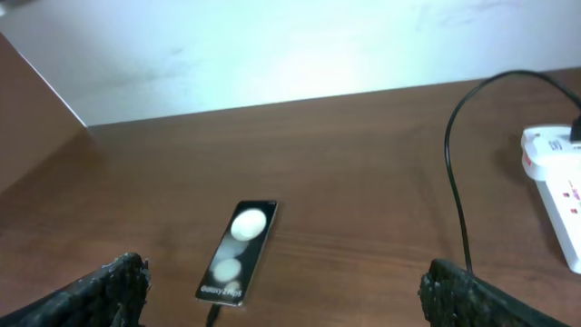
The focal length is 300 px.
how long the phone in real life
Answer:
roughly 161 millimeters
